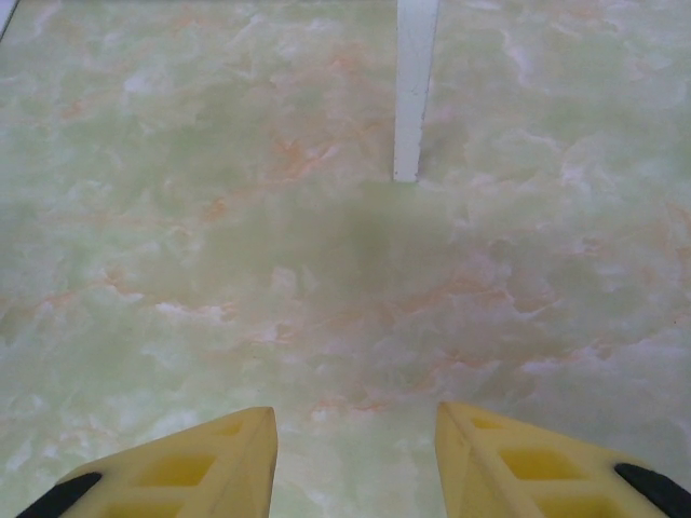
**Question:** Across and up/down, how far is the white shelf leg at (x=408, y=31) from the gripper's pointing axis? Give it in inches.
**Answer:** right: 0.7, up: 3.2

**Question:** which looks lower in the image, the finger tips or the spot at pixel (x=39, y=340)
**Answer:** the finger tips

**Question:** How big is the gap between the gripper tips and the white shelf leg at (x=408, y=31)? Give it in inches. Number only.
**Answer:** 4.5

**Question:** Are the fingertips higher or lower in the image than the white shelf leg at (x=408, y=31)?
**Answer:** lower

